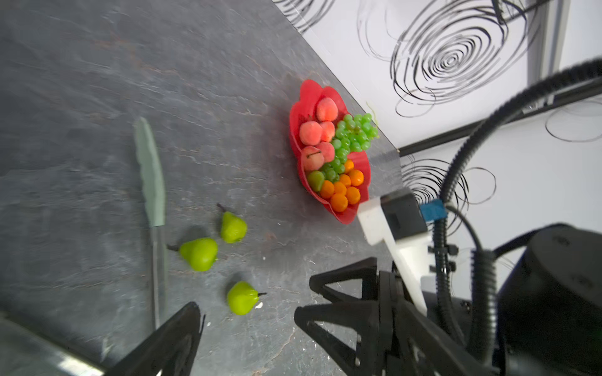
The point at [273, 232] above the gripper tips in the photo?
Yes
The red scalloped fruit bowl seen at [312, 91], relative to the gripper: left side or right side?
Right
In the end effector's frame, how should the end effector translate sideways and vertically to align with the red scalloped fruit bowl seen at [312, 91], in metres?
Right 0.026 metres; up 0.064 metres
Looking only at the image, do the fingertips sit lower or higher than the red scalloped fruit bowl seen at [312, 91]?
Lower
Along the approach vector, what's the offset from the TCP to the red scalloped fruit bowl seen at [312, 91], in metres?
0.354 metres
